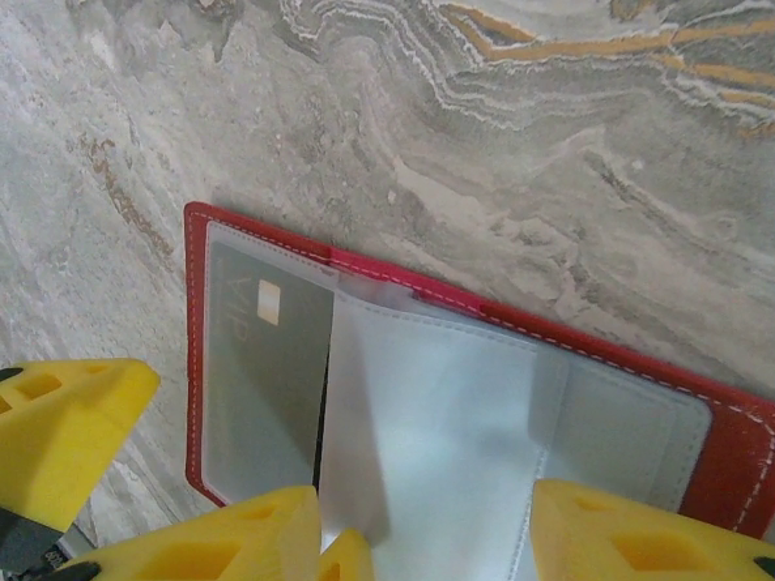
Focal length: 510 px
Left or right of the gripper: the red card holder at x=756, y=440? right
